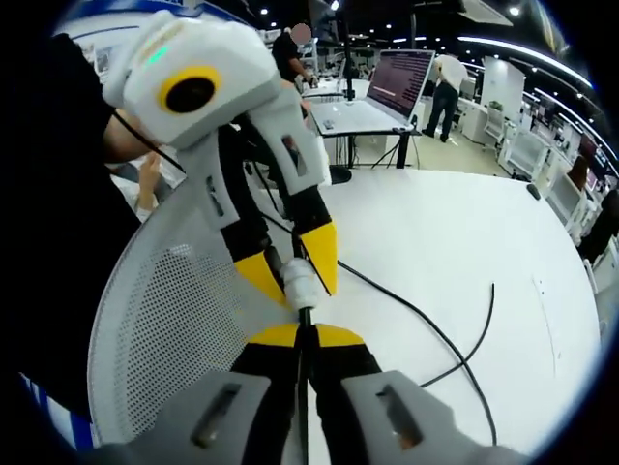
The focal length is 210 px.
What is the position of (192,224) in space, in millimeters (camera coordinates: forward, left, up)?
(202, 130, 11)

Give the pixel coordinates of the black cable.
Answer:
[417, 309]

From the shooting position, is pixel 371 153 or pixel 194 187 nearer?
pixel 194 187

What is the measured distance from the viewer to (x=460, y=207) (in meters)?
0.44

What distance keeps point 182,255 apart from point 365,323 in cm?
26.9

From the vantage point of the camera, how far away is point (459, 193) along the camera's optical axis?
1.598ft

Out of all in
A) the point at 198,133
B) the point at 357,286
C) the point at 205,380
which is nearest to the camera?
the point at 205,380

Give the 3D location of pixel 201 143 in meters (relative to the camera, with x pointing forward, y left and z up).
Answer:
(0.106, 0.067, 0.056)

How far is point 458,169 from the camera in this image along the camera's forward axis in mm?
1978

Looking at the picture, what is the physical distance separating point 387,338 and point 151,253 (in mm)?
324

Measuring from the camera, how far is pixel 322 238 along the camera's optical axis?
115mm

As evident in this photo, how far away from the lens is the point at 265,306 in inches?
10.73

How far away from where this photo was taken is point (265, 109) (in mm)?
101

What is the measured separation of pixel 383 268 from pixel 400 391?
32.3 cm

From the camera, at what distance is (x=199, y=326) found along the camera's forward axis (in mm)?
177

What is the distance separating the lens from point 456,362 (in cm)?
21.2

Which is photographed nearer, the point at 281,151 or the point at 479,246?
the point at 281,151

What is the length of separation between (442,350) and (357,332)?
0.15 m
